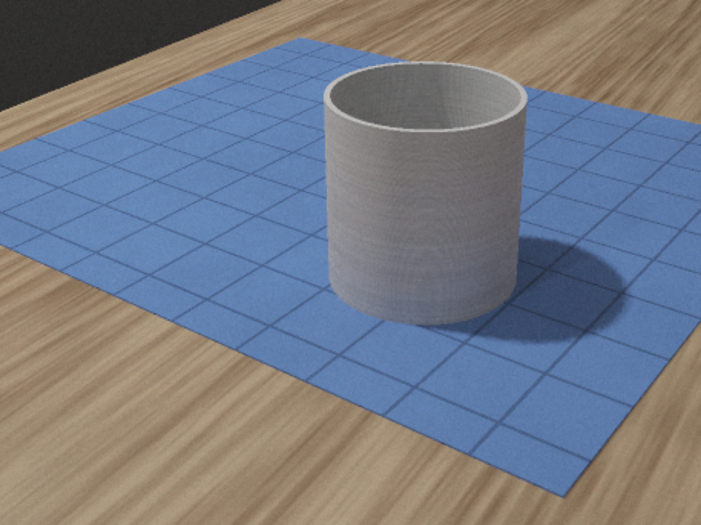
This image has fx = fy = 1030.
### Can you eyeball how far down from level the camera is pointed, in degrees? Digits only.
30

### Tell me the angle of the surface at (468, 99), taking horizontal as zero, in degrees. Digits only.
90

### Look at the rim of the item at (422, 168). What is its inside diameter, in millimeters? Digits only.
69

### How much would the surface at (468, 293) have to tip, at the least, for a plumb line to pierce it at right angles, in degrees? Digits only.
90

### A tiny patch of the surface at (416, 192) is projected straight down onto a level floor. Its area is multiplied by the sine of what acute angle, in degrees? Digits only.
0

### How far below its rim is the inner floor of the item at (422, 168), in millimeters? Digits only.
69

